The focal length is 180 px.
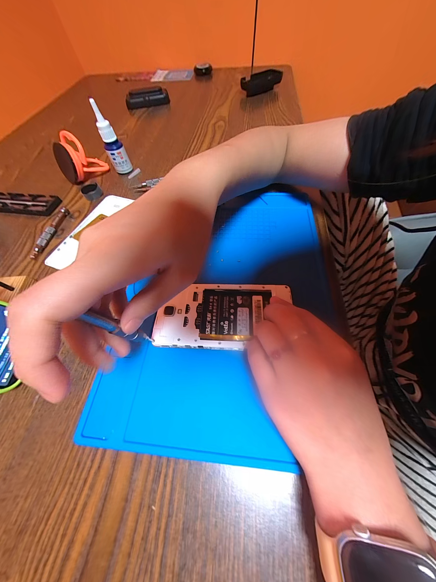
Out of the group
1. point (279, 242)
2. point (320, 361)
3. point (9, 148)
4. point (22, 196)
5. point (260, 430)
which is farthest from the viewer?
point (9, 148)

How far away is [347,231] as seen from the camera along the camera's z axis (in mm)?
310

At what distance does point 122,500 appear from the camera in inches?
5.30

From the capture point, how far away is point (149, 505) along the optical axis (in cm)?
13.3

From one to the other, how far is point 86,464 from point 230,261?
226mm

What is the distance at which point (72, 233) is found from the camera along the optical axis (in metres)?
0.26

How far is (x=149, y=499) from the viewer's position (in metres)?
0.14

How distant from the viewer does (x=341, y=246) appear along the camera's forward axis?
320 mm

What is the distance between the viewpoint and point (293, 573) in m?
0.12

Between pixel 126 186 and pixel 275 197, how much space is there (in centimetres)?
25.0

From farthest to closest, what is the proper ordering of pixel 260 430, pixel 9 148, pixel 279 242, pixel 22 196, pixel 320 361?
pixel 9 148 > pixel 22 196 > pixel 279 242 > pixel 260 430 > pixel 320 361

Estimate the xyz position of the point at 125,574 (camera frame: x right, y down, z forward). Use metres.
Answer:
(-0.059, 0.183, 0.119)

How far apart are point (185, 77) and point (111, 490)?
36.52 inches

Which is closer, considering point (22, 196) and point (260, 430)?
point (260, 430)

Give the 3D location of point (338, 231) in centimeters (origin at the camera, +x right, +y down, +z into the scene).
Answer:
(20.5, -10.1, 31.4)

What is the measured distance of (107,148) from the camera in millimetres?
305

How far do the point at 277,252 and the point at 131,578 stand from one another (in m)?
0.29

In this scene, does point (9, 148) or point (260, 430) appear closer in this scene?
point (260, 430)

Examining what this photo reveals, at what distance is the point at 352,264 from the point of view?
0.34 meters

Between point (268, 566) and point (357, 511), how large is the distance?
7.3cm

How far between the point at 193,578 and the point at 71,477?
10.8 centimetres

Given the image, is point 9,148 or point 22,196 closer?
point 22,196

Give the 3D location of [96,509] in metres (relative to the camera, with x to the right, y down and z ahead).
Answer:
(-0.088, 0.158, 0.134)
